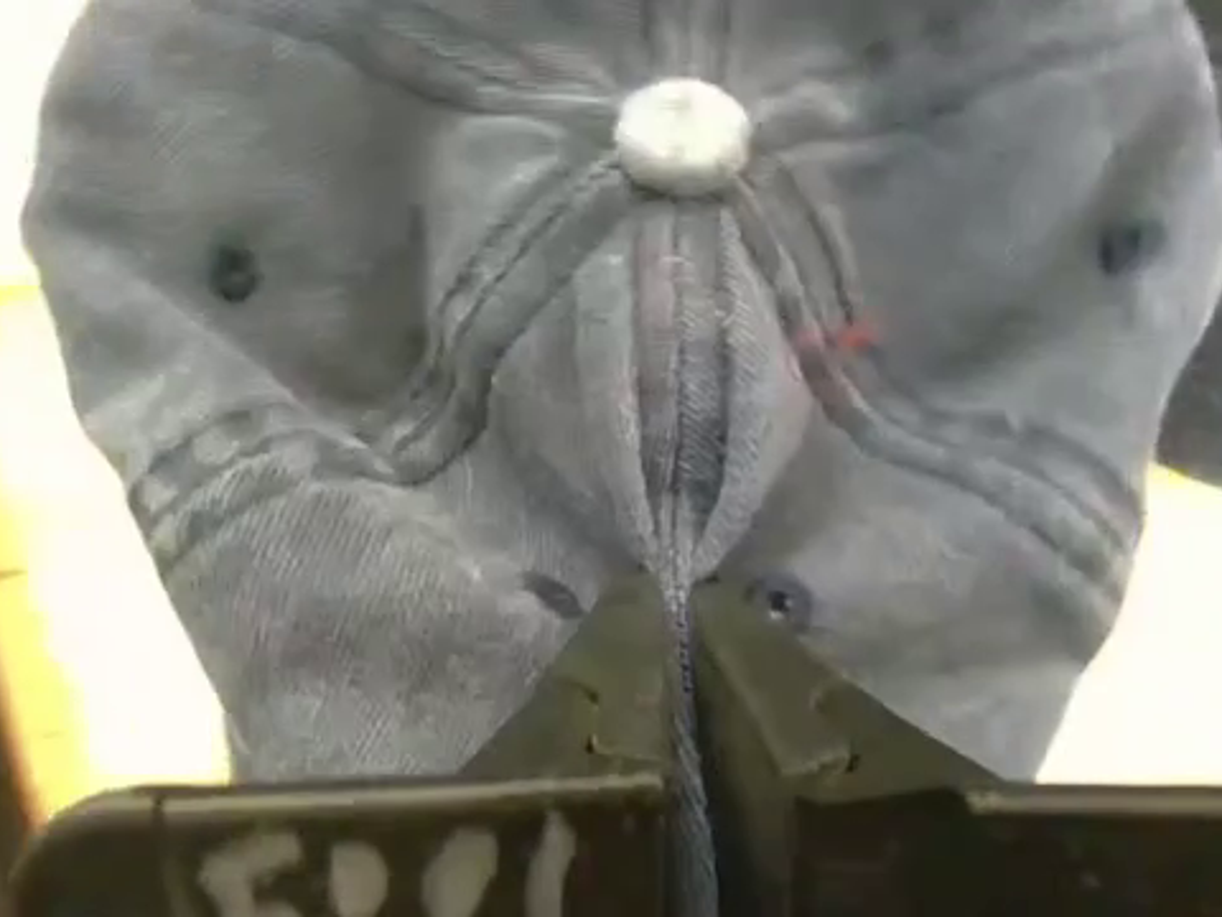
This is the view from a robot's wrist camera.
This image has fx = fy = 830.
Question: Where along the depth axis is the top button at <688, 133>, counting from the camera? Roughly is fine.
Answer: 12 centimetres or so.

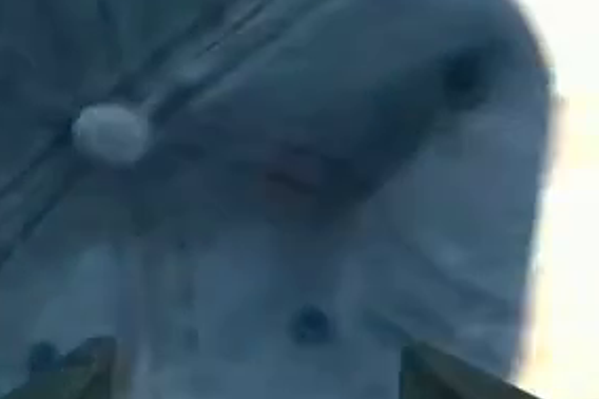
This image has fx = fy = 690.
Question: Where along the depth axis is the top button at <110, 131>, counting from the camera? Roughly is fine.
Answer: 15 centimetres or so.

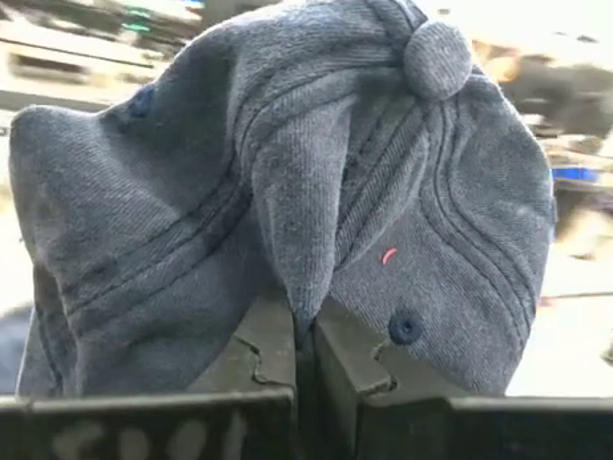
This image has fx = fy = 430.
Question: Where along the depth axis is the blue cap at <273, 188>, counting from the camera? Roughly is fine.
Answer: 10 centimetres or so.

